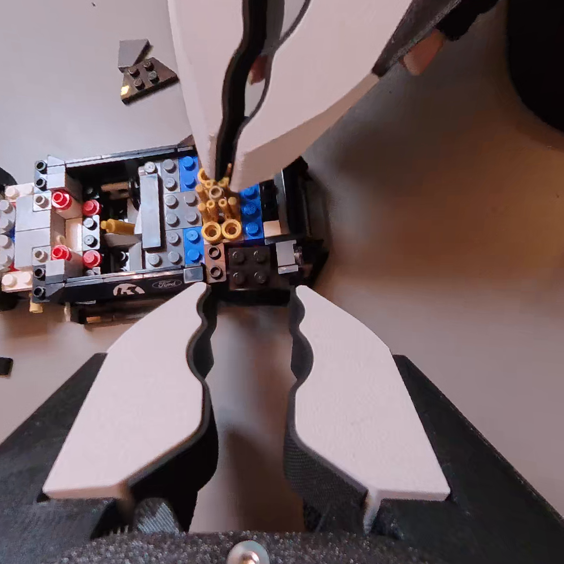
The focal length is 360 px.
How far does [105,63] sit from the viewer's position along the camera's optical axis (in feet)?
0.65

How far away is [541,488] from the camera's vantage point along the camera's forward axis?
141mm

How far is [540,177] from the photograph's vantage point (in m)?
0.17

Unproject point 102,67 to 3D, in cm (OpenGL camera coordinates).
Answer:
(-9.6, 11.2, -19.7)

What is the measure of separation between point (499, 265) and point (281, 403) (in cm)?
11.1

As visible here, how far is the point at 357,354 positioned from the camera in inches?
3.71

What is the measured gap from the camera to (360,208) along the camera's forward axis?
0.569 ft

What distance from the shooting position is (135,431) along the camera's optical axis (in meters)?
0.07

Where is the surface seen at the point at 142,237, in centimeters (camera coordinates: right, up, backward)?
(-5.6, 1.7, -14.3)

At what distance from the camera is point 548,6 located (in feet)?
0.59

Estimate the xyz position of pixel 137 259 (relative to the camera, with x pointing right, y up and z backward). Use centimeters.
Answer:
(-6.4, 0.8, -15.5)

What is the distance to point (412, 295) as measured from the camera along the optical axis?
0.16 m

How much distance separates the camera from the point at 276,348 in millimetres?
157
